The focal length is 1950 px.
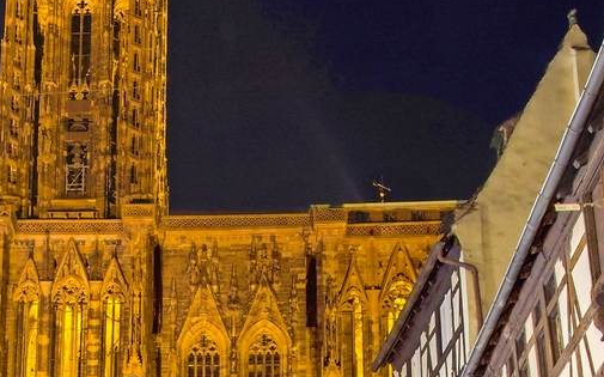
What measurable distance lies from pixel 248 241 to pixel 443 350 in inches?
1530

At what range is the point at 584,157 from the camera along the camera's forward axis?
24.4 meters

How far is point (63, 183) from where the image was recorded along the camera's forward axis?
246 ft

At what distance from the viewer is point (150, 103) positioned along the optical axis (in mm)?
77153

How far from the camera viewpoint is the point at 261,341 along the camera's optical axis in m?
74.5

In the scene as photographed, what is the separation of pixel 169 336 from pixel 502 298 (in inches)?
1819

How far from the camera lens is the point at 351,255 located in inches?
2903

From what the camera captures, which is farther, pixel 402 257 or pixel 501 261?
pixel 402 257

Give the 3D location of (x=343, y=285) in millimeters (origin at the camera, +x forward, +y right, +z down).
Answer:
(73124, 1564, 3627)

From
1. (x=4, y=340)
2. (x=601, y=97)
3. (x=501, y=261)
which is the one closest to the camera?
(x=601, y=97)

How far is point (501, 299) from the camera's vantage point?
28.3 metres

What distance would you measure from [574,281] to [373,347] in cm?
4775

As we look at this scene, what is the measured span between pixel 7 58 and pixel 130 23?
5.14 m

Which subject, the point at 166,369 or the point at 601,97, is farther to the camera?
the point at 166,369

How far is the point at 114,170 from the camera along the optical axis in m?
75.5

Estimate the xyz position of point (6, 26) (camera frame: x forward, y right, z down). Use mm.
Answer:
(78121, -11915, -6514)

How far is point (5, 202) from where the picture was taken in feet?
240

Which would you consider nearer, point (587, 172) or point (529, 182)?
point (587, 172)

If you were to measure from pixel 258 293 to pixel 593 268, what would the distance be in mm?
50608

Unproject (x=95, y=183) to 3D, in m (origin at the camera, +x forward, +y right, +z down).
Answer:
(74.63, -7.95, -0.18)

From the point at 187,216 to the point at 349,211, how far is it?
20.6ft

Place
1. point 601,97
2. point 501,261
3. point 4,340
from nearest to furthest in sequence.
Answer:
point 601,97, point 501,261, point 4,340

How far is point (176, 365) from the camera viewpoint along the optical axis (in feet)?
241
